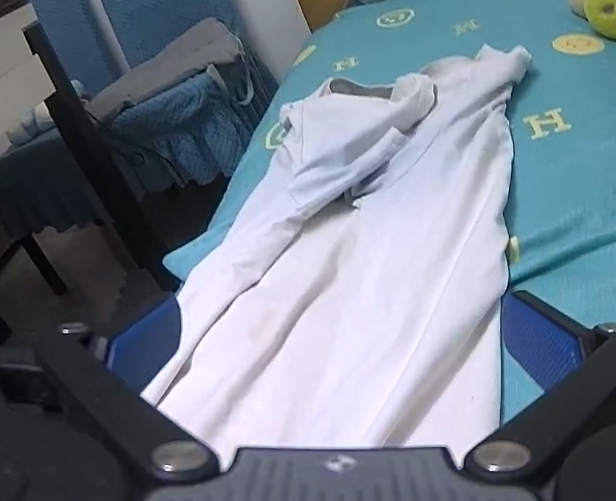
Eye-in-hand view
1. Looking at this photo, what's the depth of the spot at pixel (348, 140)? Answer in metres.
around 0.543 metres
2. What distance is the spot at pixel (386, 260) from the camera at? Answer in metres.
around 0.416 metres
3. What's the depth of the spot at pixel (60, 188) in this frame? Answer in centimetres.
around 126.8 centimetres
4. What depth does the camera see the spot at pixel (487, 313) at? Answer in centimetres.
around 33.8 centimetres
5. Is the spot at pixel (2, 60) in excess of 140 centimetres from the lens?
no
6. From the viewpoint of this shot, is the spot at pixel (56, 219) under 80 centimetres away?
no
